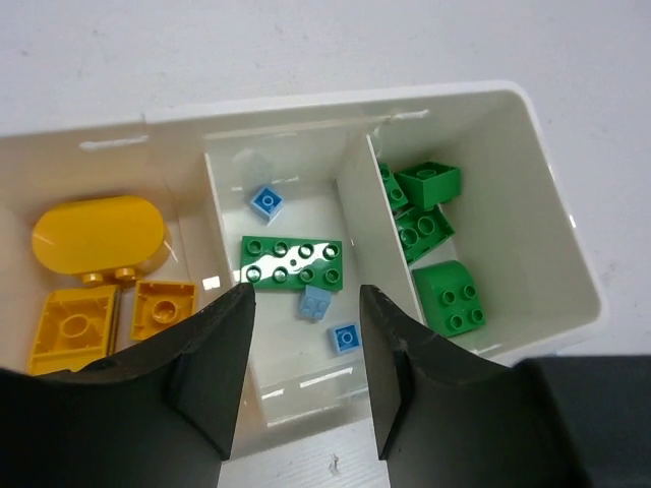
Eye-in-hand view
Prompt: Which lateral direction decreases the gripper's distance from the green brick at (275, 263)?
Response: left

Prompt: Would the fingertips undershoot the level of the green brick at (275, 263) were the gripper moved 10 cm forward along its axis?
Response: no

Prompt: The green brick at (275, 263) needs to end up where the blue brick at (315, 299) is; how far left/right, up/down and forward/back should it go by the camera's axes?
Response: right 2.5 cm; down 2.1 cm; back 0.5 cm

